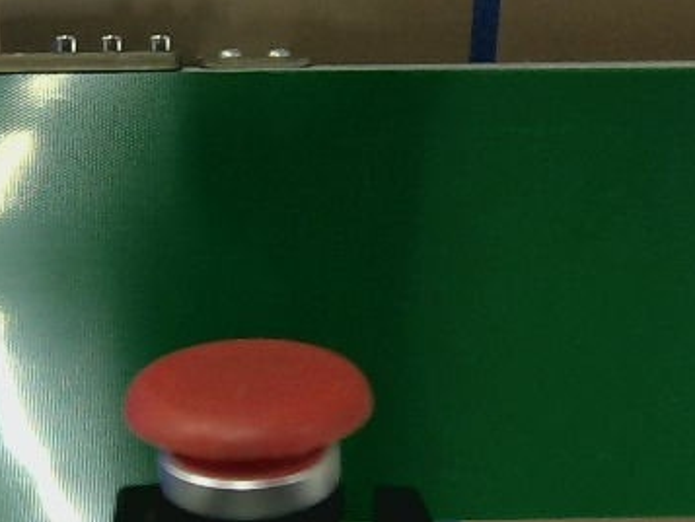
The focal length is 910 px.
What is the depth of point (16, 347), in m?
0.299
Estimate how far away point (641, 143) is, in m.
0.284
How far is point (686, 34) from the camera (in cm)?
34.2
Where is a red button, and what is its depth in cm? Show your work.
Position in the image: (256, 408)
Edge pixels: (127, 408), (370, 408)
Apparent span = 370 - 127 = 243 px
Physical span ≈ 4.3 cm
Distance from the camera = focal length · physical span / apparent span = 910 · 4.3 / 243 = 16.1 cm
